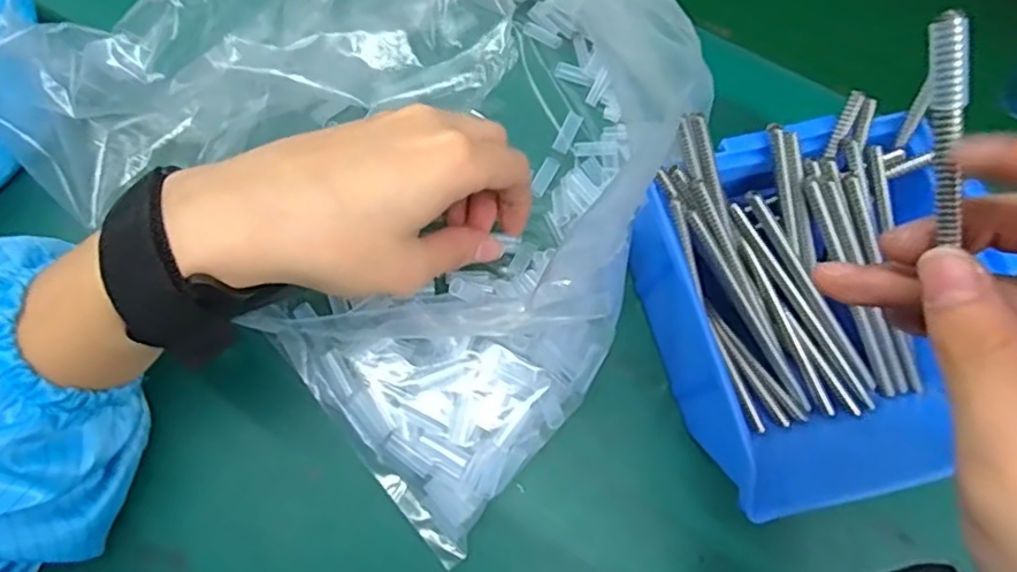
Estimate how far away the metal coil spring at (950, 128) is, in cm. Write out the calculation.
Edge pixels: (949, 10), (949, 246)
Actual size ≈ 5.7 cm
Apparent size = 246 - 10 = 236 px
Focal length ≈ 660 px
Depth = focal length × actual size / apparent size = 660 × 5.7 / 236 = 15.9 cm
